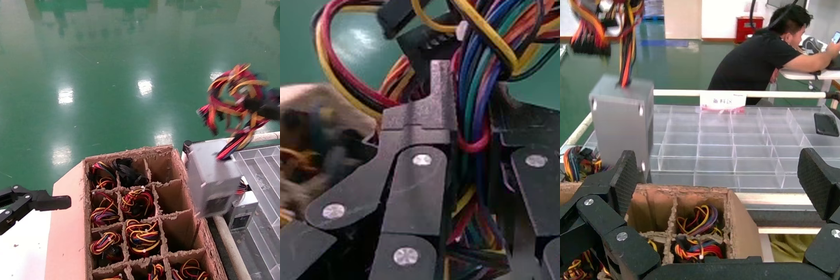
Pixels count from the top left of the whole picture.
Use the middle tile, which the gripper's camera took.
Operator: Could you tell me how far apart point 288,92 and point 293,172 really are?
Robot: 0.094 m
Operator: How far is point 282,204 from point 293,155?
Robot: 0.062 m
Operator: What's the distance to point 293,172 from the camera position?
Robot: 0.550 m
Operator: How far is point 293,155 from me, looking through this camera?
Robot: 0.554 m
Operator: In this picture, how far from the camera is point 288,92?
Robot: 0.602 m
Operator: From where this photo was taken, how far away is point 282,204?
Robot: 0.505 m
